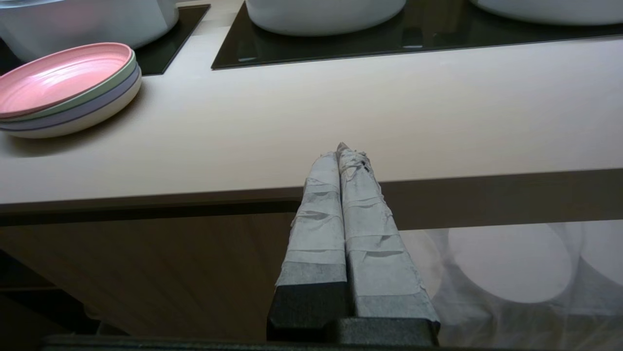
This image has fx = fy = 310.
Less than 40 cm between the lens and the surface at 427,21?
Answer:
no
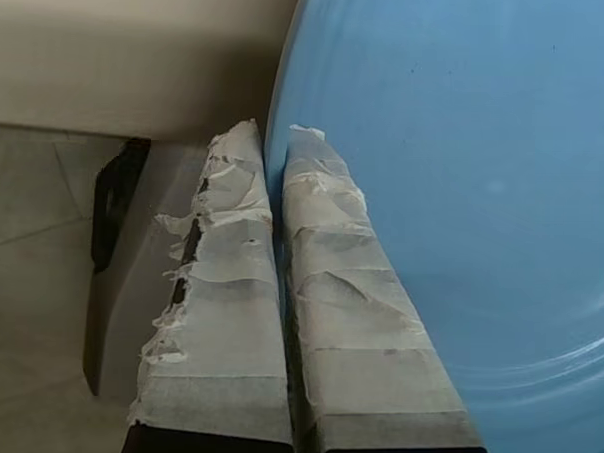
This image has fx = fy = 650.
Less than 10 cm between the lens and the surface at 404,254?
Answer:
no
